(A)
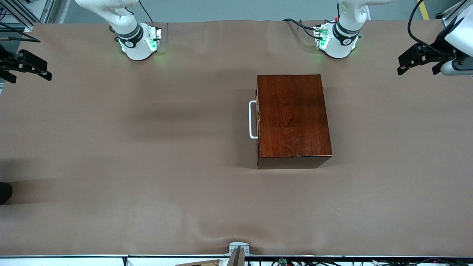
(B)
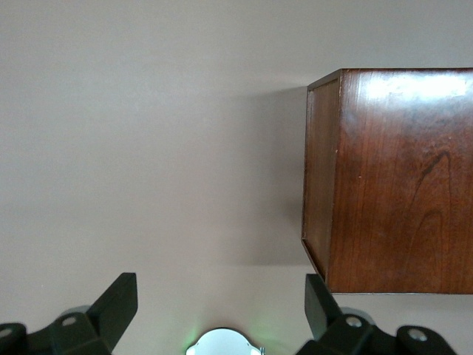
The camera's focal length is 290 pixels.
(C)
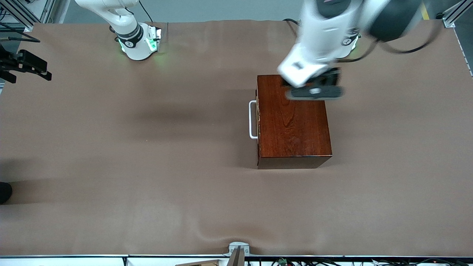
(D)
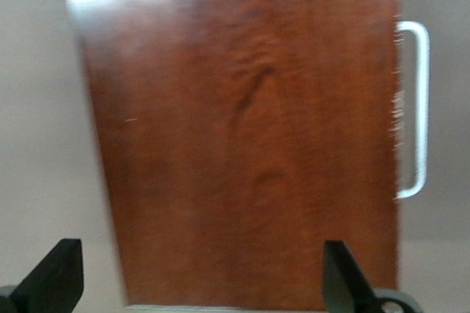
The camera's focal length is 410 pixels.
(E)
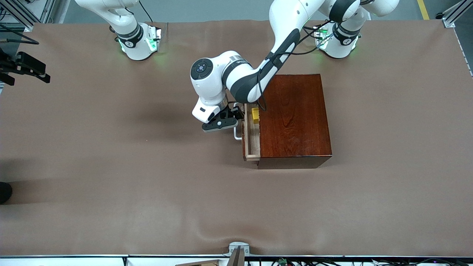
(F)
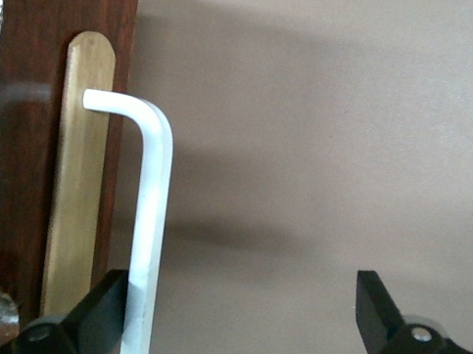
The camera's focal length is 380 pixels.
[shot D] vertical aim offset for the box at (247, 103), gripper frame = Up by 50 mm
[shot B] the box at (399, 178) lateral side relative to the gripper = Right
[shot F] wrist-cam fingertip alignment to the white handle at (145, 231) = Left by 35 mm; up by 34 mm
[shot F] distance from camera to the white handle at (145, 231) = 138 mm
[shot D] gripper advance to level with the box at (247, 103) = 175 mm
